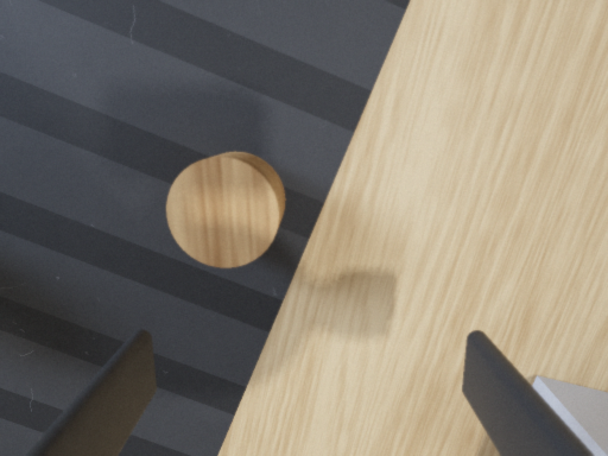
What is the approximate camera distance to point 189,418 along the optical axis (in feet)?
0.599

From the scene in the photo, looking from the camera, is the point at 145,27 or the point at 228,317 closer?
the point at 145,27

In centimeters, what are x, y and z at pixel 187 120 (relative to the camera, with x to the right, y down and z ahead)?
(-4.3, -4.0, 15.1)

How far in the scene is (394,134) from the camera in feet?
0.493

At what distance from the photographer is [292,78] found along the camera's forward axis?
5.76 inches

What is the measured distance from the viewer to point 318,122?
0.491 ft

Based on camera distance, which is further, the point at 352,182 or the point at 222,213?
the point at 352,182

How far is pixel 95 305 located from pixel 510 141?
176 millimetres

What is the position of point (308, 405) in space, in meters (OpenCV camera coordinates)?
(0.002, 0.078, 0.180)

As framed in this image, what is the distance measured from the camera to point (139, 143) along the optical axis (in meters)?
0.154

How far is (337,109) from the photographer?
148 mm

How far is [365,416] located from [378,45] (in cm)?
15.1

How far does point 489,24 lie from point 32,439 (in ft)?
0.843

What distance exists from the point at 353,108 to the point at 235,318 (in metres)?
0.096

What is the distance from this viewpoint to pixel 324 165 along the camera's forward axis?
153 millimetres

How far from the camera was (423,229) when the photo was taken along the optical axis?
159 mm

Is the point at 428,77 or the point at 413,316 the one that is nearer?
the point at 428,77

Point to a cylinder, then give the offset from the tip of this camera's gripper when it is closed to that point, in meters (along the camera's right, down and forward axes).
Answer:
(226, 209), offset (-0.026, -0.043, 0.018)
